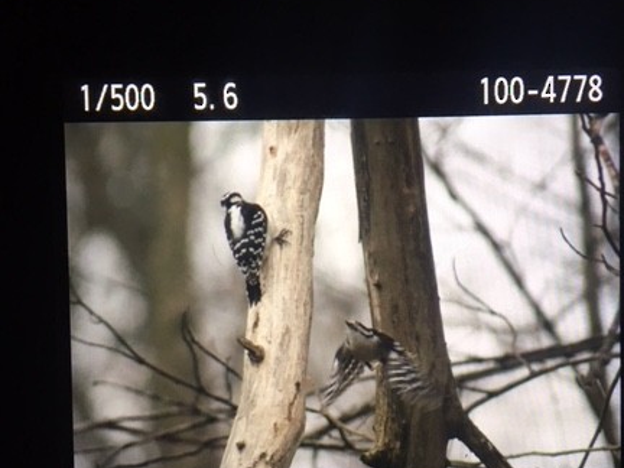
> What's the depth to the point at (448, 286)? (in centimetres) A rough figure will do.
15cm.
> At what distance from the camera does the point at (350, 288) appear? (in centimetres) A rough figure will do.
15cm.
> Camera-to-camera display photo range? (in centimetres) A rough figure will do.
15cm.
